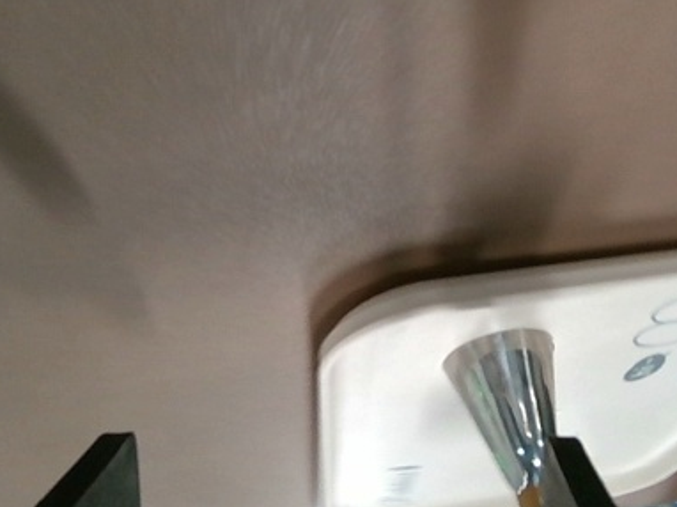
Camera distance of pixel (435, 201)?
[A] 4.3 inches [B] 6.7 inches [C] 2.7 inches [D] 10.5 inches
[B] 6.7 inches

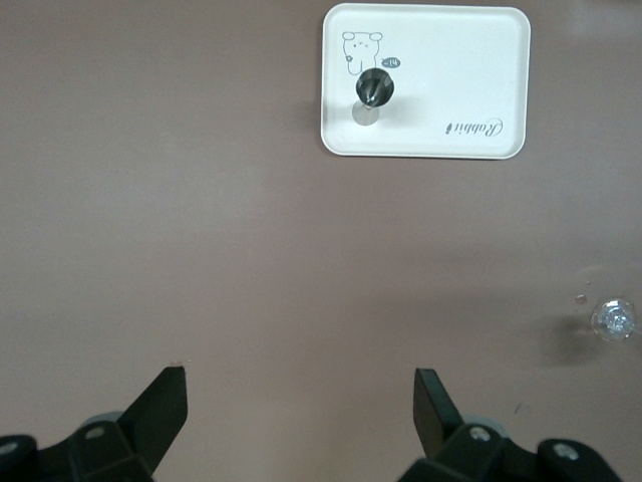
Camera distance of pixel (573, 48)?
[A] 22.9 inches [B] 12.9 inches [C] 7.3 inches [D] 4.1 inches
[A] 22.9 inches

